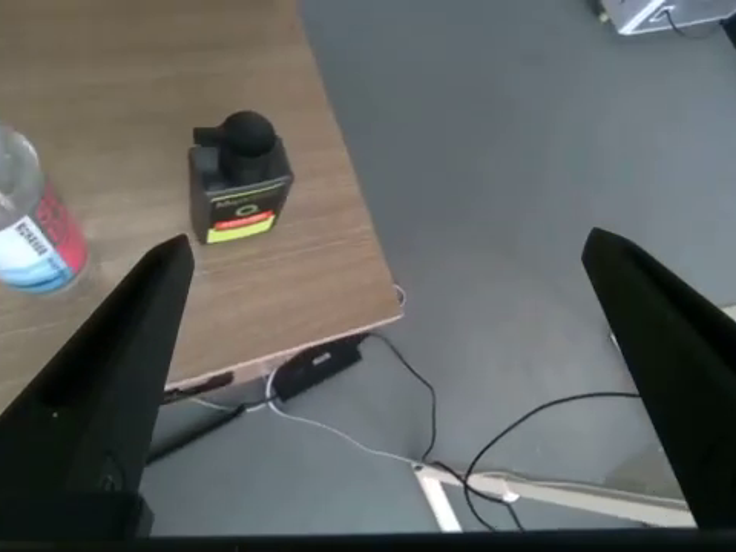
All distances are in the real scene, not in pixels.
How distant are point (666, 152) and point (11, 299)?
2034 millimetres

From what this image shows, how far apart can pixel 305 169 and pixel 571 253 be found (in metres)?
1.30

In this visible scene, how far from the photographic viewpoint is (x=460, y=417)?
1.32 meters

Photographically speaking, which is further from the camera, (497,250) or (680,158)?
(680,158)

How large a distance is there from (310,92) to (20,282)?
30.4cm

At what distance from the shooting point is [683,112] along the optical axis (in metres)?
1.90

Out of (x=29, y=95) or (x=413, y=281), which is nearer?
(x=29, y=95)

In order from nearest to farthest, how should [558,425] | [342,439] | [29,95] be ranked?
[29,95] → [342,439] → [558,425]

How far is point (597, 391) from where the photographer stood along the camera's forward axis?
4.881 feet

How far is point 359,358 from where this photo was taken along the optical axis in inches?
48.30

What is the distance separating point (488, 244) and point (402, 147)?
373mm

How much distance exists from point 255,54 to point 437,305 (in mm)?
993

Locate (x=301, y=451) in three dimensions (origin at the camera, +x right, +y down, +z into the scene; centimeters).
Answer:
(-15.0, 39.5, 112.3)

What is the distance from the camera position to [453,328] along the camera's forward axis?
1.37 metres

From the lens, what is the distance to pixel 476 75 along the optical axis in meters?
1.59

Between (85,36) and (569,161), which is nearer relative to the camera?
(85,36)

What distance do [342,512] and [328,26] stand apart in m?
1.30

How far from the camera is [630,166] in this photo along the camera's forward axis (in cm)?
174.6

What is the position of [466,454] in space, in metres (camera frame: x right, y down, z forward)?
(0.255, 0.461, 1.305)

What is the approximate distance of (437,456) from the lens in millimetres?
1275

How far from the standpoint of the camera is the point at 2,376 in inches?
12.97

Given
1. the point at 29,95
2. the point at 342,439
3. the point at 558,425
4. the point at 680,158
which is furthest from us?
the point at 680,158

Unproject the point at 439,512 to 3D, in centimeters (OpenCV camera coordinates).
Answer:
(17.1, 56.8, 120.8)
